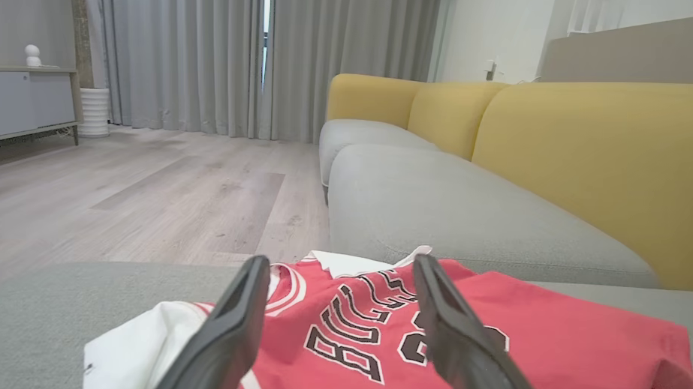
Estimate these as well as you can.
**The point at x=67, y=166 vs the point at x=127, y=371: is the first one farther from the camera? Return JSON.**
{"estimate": true}

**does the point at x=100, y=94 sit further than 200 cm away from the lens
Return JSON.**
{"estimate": true}

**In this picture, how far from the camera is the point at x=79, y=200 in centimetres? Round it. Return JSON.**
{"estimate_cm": 152}

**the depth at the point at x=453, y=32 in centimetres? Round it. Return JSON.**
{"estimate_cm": 298}

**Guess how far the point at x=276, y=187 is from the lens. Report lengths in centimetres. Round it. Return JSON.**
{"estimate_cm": 204}

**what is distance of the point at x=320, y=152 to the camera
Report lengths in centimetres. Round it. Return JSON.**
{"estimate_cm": 217}

